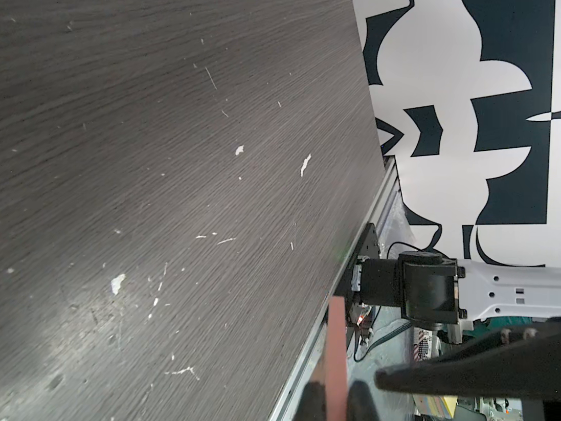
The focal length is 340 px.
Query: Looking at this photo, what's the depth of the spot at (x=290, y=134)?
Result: 366 mm
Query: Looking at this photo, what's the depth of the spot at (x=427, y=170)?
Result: 680 mm
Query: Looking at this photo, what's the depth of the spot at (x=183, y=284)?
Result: 246 mm
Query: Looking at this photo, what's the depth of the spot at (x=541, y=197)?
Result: 595 mm
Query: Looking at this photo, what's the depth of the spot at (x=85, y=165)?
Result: 195 mm
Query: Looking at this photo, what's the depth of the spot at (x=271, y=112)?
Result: 338 mm
